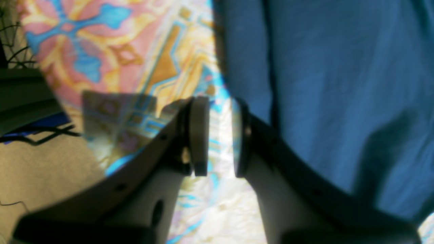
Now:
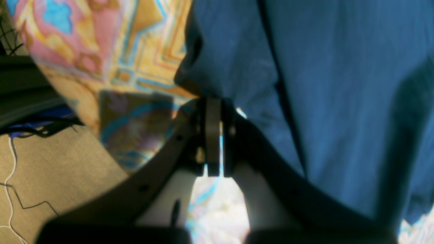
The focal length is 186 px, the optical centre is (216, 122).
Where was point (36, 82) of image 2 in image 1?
[39, 97]
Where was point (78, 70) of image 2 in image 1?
[99, 113]
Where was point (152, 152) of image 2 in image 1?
hidden
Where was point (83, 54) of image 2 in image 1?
[106, 100]
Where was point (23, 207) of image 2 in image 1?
out of view
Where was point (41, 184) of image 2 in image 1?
[13, 186]
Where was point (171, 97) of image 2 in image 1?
hidden
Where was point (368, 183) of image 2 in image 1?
hidden
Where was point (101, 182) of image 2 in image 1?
[79, 188]
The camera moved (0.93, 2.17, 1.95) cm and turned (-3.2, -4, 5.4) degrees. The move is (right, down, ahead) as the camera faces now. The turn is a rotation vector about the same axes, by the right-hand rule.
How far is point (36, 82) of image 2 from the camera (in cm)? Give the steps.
Match in image 1: (39, 97)
Lens distortion: small
Without the rotation = (39, 97) rotated by (3.2, 4, -5.4) degrees = (59, 104)
Disparity in x = 59 - 36 = 23 px
Pixels from centre = 59 - 216 = -157 px
Depth = (focal length * move right - pixels from centre * move ahead) / disparity = (186 * 0.93 - (-157) * 1.95) / 23 = (172.98 - (-306.15)) / 23 = 479.13 / 23 = 20.8 cm
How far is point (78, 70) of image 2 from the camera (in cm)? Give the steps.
Match in image 1: (99, 113)
Lens distortion: small
Without the rotation = (99, 113) rotated by (3.2, 4, -5.4) degrees = (115, 113)
Disparity in y = 113 - 70 = 43 px
Pixels from centre = 113 - 122 = -9 px
Depth = (focal length * move down - pixels from centre * move ahead) / disparity = (186 * 2.17 - (-9) * 1.95) / 43 = (403.62 - (-17.55)) / 43 = 421.17 / 43 = 9.8 cm
